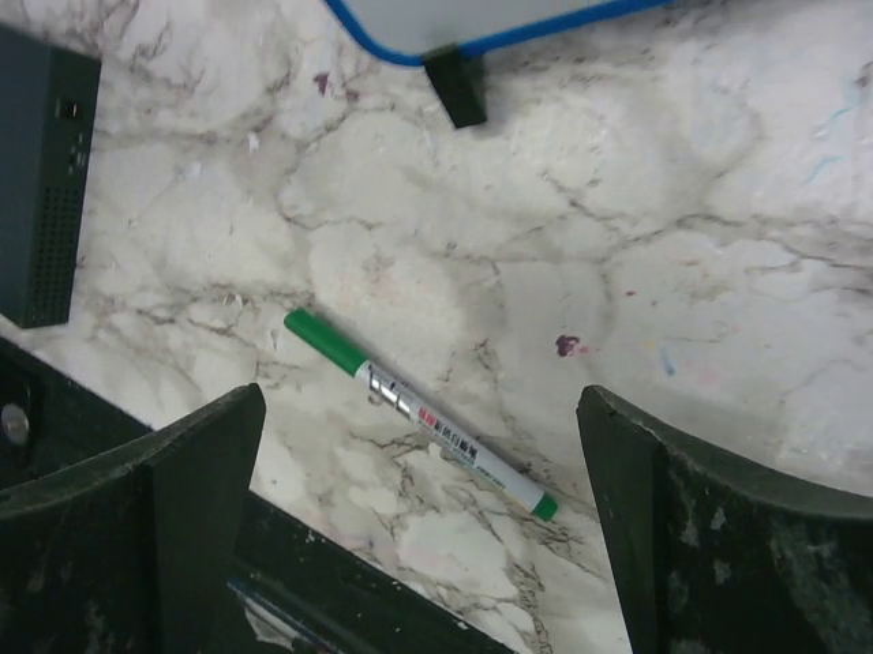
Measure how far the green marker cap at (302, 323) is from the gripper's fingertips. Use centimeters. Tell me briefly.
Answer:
The gap between the jaw tips and the green marker cap at (302, 323) is about 10.6cm.
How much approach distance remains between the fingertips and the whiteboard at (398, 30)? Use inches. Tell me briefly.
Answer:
Depth-wise, along the approach, the whiteboard at (398, 30) lies in front of the fingers by 4.2in.
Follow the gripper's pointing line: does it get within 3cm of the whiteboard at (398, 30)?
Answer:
No
